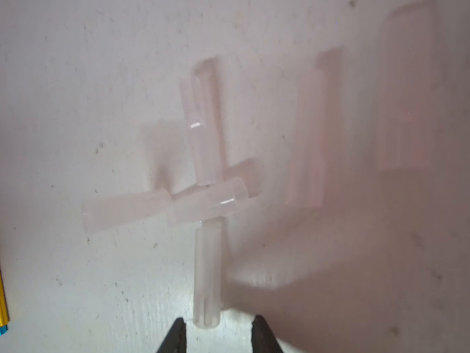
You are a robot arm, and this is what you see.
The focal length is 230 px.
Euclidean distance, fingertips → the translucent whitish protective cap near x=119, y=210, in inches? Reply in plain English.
Right now, the translucent whitish protective cap near x=119, y=210 is 3.4in from the gripper tips.

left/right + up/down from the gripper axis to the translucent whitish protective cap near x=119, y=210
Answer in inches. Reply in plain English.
The alignment correction needed for the translucent whitish protective cap near x=119, y=210 in gripper coordinates is 2.4in to the left and 0.9in up.

